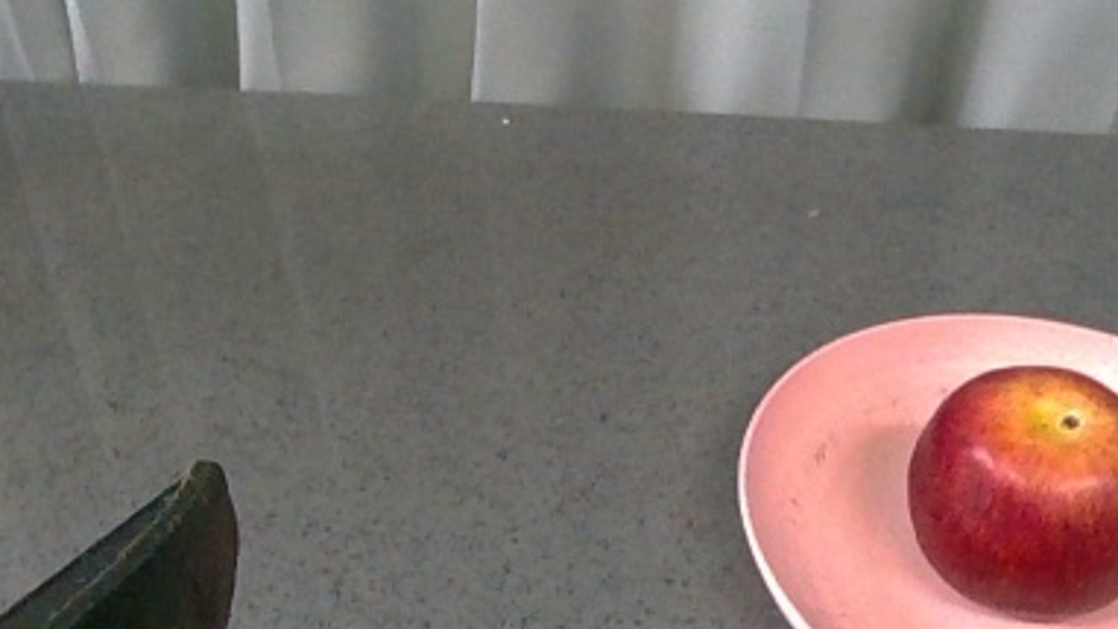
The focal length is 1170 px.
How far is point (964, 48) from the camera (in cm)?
72.4
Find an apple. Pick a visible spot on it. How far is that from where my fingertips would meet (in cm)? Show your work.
Where the fingertips would meet: at (688, 514), depth ~ 10.2 cm
Apple: at (1034, 472), depth ~ 35.8 cm
Ahead = object depth - fingertip depth = 35.8 - 10.2 = 25.6 cm
Right of the fingertips ~ 12.9 cm
Down from the fingertips ~ 4.1 cm
Distance = sqrt(ahead**2 + right**2 + down**2) = sqrt(25.6**2 + 12.9**2 + 4.1**2) = 29.0 cm
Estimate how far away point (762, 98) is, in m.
0.73
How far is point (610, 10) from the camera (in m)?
0.72
